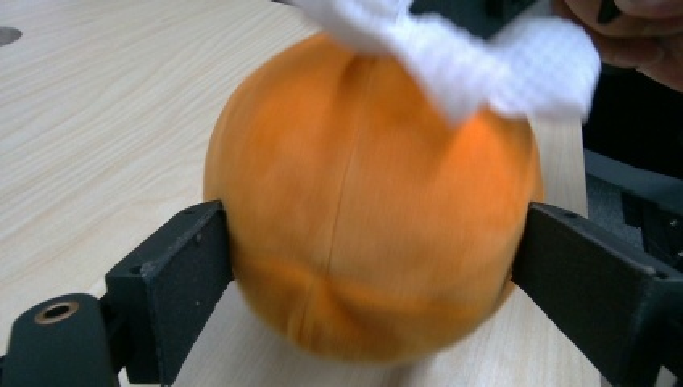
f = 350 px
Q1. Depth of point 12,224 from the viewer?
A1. 18.4 cm

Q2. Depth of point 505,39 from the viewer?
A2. 8.8 cm

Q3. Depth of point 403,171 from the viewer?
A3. 8.5 cm

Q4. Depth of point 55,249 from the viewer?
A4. 17.7 cm

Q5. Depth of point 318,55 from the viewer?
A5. 8.1 cm

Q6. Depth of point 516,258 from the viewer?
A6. 9.3 cm

